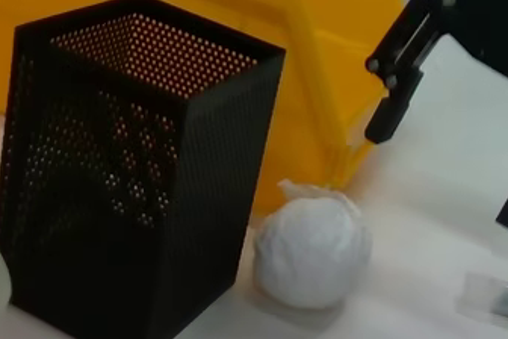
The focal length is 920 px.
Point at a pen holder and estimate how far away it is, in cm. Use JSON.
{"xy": [127, 170], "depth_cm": 31.3}
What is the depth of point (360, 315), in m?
0.395
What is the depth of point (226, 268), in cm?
37.9
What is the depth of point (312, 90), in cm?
41.1
